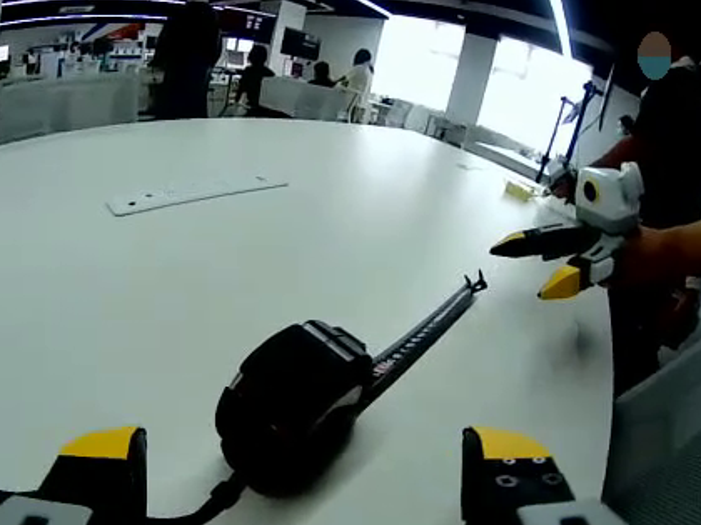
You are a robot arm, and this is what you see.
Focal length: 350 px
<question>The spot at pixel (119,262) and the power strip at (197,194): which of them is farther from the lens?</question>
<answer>The power strip at (197,194)</answer>
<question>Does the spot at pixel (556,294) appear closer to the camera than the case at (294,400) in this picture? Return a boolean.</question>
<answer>False</answer>
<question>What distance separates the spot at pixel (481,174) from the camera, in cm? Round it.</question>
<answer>126 centimeters</answer>
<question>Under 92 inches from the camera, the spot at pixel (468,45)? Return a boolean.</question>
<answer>False</answer>
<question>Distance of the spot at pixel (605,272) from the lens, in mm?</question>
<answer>309 millimeters</answer>
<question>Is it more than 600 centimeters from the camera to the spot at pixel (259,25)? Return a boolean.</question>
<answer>False</answer>
